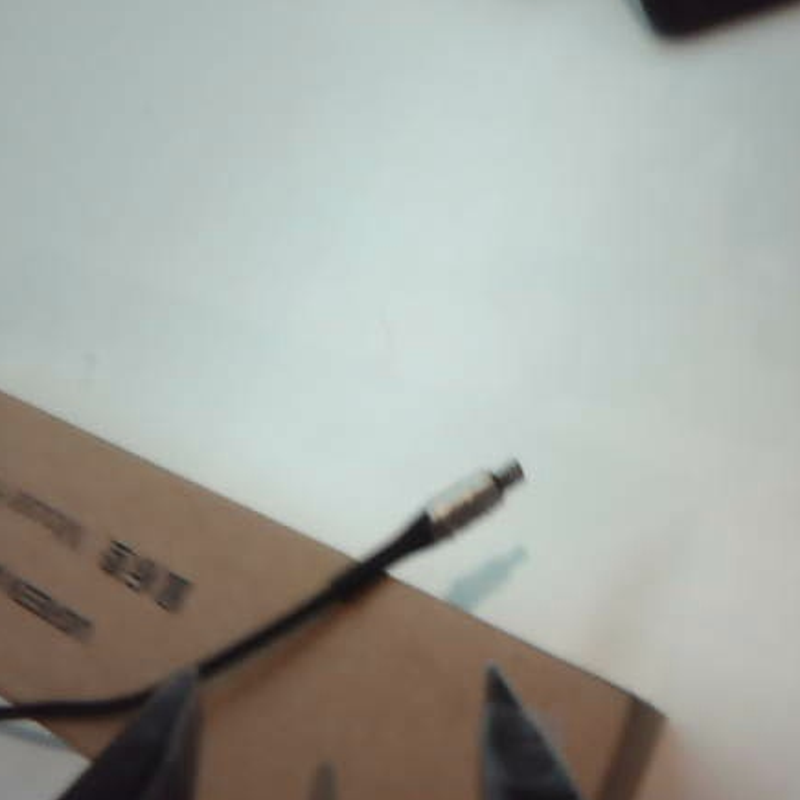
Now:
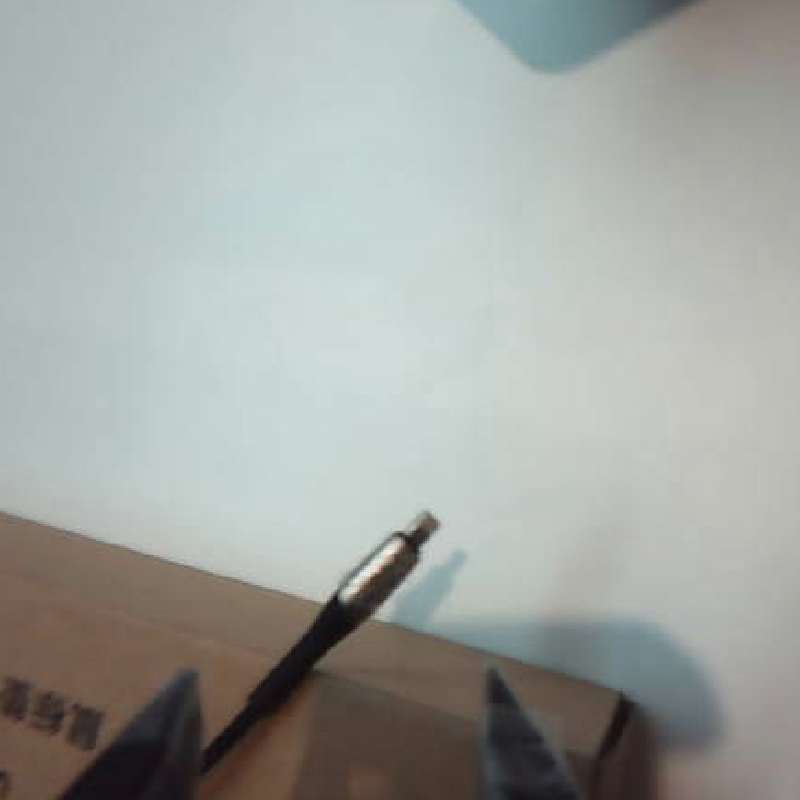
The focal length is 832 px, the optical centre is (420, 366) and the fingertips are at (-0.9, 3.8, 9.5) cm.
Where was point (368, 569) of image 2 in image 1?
[458, 494]
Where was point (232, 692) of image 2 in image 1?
[315, 573]
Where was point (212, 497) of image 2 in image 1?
[307, 461]
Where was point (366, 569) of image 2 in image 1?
[456, 493]
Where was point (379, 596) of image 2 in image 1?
[463, 521]
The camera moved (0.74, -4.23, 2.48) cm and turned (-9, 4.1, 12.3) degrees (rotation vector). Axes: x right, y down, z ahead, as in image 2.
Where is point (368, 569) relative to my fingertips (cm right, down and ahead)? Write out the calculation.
In image 1: (458, 494)
Lens distortion: small
Without the rotation = (458, 494) rotated by (9, -4.1, -12.3) degrees = (411, 359)
Parallax in y = 359 − 569 = -210 px
Pixels from centre = 359 − 366 = -7 px
Depth = (focal length × move down − pixels from centre × move ahead) ÷ parallax = (832 × (-4.23) − (-7) × 2.48) ÷ (-210) = (-3519.36 − (-17.36)) ÷ (-210) = -3502 ÷ (-210) = 16.7 cm
Right of the camera = (x − centre x) × depth ÷ focal length = (368 − 420) × 16.7 ÷ 832 = -1.0 cm
Down from the camera = (y − centre y) × depth ÷ focal length = (569 − 366) × 16.7 ÷ 832 = 4.1 cm
From the fingertips = (right, down, depth) − fingertips = (-1.0, 4.1, 16.7) − (-0.9, 3.8, 9.5) = (-0.1, 0.3, 7.2) cm
Would closing now pinch that exact spot? no
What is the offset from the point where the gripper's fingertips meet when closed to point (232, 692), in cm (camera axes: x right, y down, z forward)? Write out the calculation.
In image 1: (315, 573)
Lens distortion: small
Without the rotation = (315, 573) rotated by (9, -4.1, -12.3) degrees = (290, 464)
Parallax in y = 464 − 692 = -228 px
Pixels from centre = 464 − 366 = 98 px
Depth = (focal length × move down − pixels from centre × move ahead) ÷ parallax = (832 × (-4.23) − 98 × 2.48) ÷ (-228) = (-3519.36 − 243.04) ÷ (-228) = -3762.4 ÷ (-228) = 16.5 cm
Right of the camera = (x − centre x) × depth ÷ focal length = (232 − 420) × 16.5 ÷ 832 = -3.7 cm
Down from the camera = (y − centre y) × depth ÷ focal length = (692 − 366) × 16.5 ÷ 832 = 6.5 cm
From the fingertips = (right, down, depth) − fingertips = (-3.7, 6.5, 16.5) − (-0.9, 3.8, 9.5) = (-2.8, 2.7, 7.0) cm
Would closing now pinch that exact spot? no
